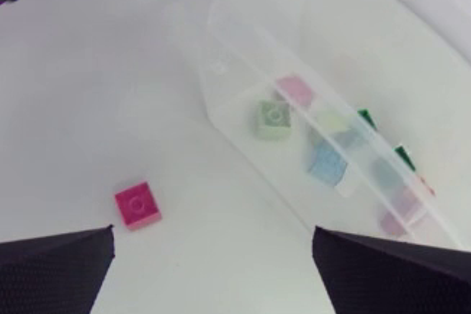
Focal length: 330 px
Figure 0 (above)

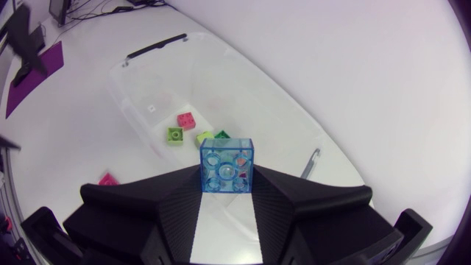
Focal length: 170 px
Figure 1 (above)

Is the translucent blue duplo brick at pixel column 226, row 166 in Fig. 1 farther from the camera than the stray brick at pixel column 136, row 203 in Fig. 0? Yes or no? No
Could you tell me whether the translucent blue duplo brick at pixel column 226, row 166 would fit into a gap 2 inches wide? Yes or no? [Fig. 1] Yes
